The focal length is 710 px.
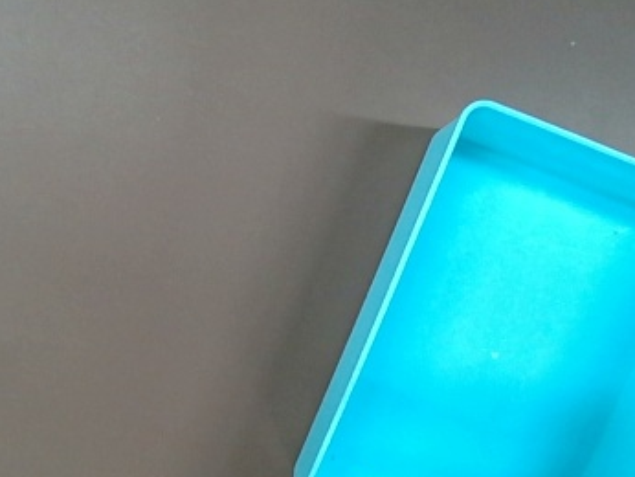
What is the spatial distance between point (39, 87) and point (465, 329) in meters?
0.383

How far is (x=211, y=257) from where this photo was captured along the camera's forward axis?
1.823ft

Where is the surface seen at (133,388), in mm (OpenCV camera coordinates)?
(-149, 122, 558)

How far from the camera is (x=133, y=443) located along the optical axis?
1.844 ft

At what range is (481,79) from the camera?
22.20 inches

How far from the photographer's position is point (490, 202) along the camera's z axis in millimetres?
570

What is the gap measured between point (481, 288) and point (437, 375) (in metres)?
0.077

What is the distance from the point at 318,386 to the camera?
572mm

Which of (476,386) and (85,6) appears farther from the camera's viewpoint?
(476,386)

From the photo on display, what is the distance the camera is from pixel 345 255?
565 millimetres

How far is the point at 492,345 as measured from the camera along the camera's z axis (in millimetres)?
580

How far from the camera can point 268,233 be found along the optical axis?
0.558 m

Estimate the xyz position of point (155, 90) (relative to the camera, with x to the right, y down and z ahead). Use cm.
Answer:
(-12.5, -11.3, 54.2)

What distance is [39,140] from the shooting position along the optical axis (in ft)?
1.760

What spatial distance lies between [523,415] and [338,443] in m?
0.151

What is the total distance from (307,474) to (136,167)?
263 millimetres

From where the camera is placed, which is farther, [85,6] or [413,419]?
[413,419]

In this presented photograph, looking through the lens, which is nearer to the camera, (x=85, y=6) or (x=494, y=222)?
(x=85, y=6)

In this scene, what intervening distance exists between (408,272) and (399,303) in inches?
1.01

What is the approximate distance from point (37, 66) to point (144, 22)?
0.291 ft

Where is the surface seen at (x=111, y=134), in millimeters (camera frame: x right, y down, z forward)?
(-160, -80, 541)
